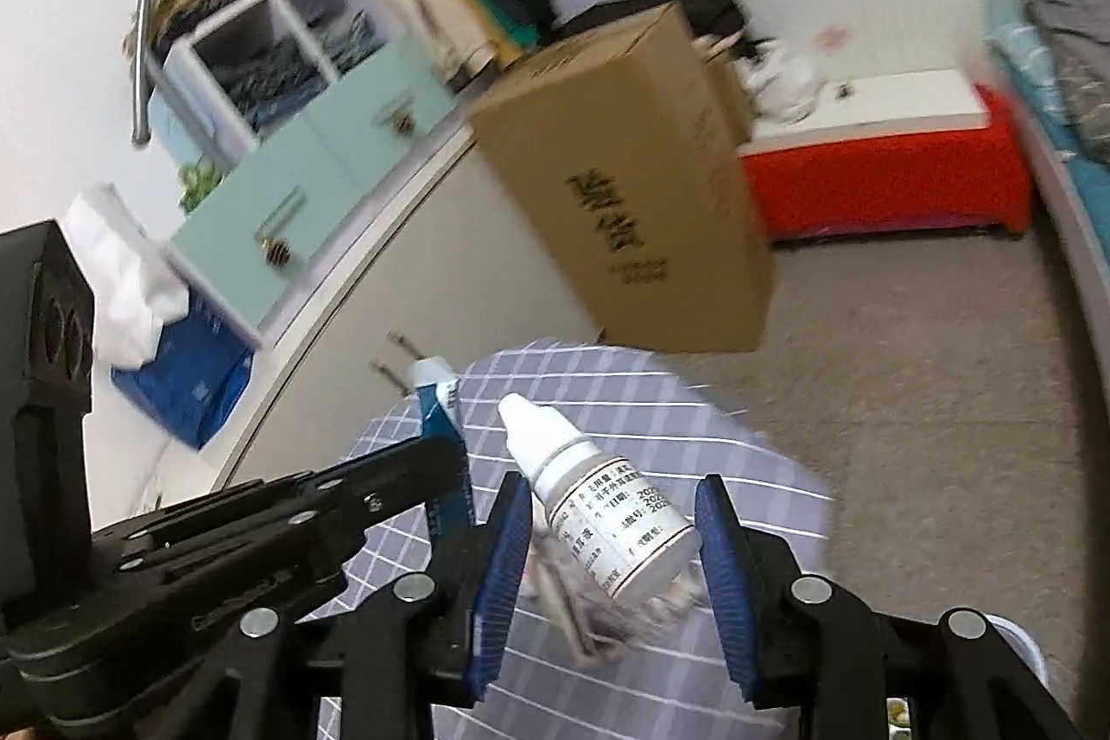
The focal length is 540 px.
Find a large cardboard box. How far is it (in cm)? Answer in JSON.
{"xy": [609, 137], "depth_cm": 100.1}
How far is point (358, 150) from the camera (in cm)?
96.9
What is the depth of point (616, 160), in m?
1.046
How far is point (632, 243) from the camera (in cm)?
122.9
